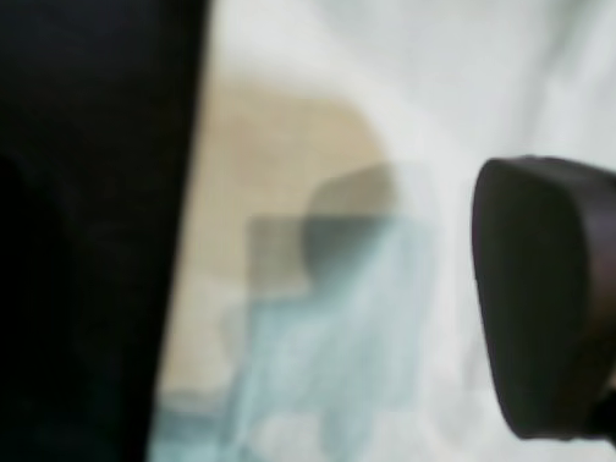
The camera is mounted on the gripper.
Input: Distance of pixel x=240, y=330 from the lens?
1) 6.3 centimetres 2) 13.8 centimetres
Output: 2
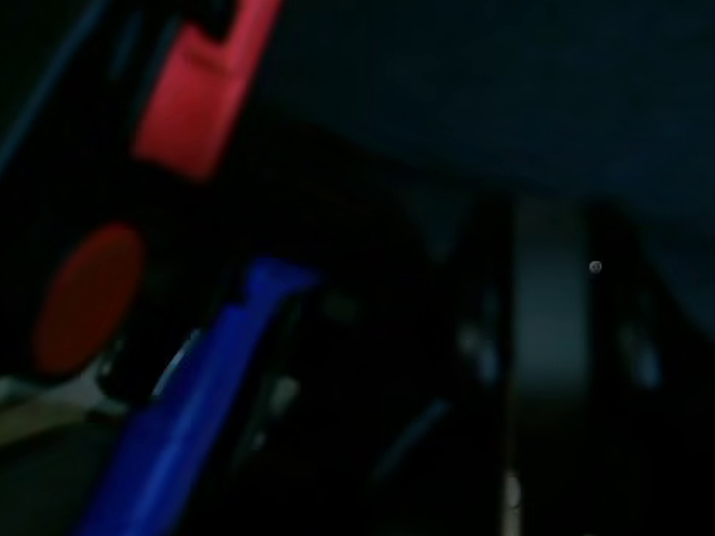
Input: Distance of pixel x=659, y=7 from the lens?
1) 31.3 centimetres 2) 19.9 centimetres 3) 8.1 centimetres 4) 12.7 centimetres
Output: 4
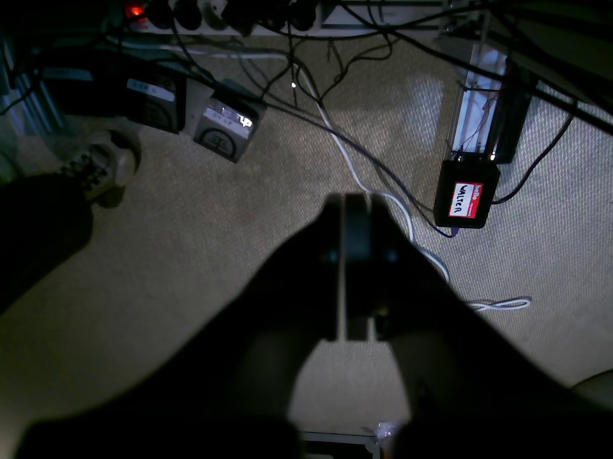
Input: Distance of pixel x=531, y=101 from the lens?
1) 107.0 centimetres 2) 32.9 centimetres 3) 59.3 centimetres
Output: 3
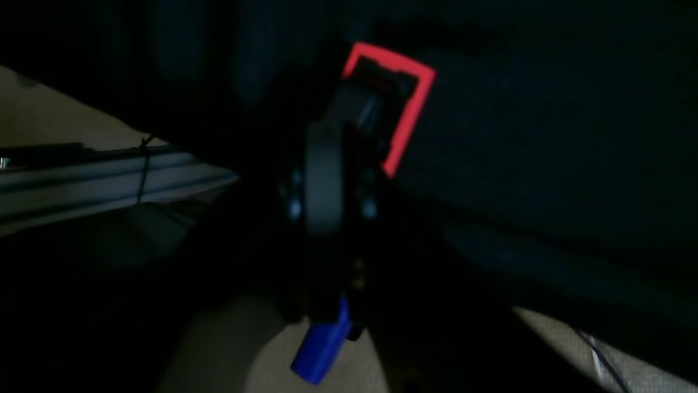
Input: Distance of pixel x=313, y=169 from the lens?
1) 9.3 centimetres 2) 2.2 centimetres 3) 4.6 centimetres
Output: 1
